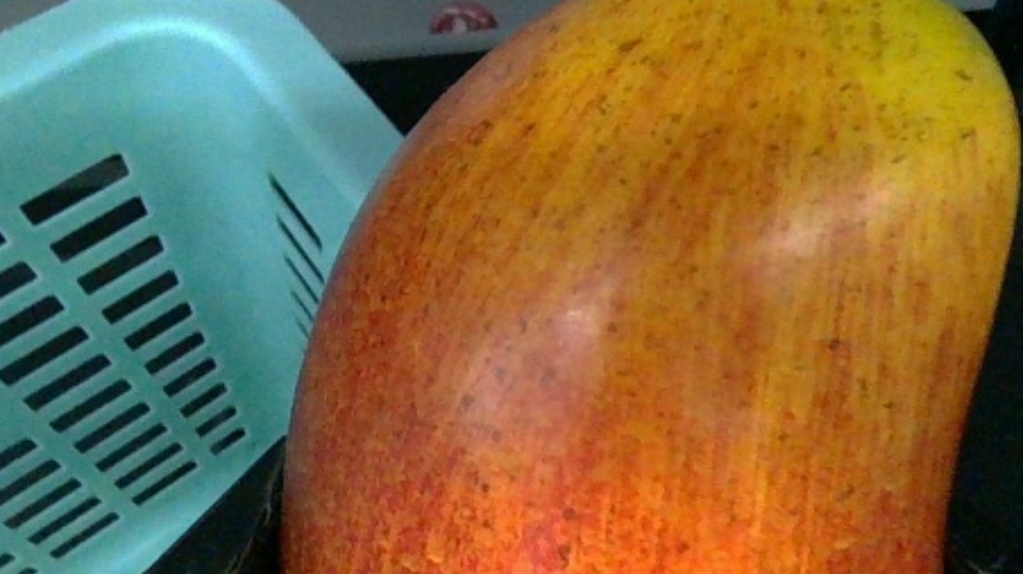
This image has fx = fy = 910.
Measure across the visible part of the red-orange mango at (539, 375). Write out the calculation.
Physical span ≈ 5.2 cm
Edge pixels: (302, 375), (976, 375)
Span in pixels = 976 - 302 = 674 px
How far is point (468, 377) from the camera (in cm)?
6.2
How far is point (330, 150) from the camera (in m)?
0.177
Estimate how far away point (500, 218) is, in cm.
6.2
